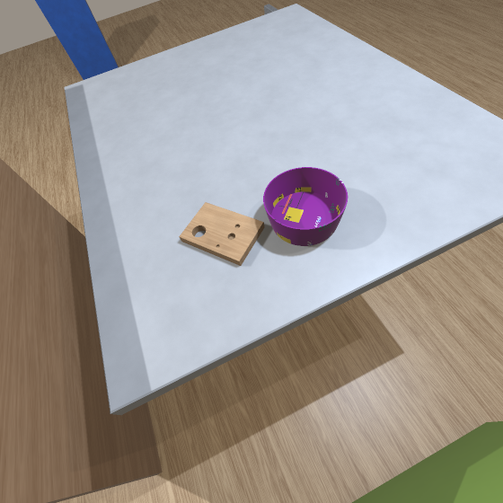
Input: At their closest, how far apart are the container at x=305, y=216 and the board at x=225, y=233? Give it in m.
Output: Around 0.009 m
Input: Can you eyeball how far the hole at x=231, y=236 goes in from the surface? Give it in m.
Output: Around 0.007 m
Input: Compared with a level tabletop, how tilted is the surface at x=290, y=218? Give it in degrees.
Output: Around 0 degrees
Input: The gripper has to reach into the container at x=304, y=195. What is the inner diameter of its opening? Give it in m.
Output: Around 0.116 m
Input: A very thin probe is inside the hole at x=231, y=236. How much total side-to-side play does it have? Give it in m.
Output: Around 0.012 m
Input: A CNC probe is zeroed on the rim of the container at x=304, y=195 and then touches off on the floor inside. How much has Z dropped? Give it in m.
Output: Around 0.046 m
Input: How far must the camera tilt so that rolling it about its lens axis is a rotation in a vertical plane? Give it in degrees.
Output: Around 57 degrees
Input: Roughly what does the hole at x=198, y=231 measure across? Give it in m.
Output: Around 0.023 m
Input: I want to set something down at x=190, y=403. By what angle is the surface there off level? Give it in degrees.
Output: Around 0 degrees
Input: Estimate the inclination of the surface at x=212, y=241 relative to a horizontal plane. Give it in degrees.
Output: Around 1 degree
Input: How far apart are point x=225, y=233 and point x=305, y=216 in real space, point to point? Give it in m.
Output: Around 0.129 m
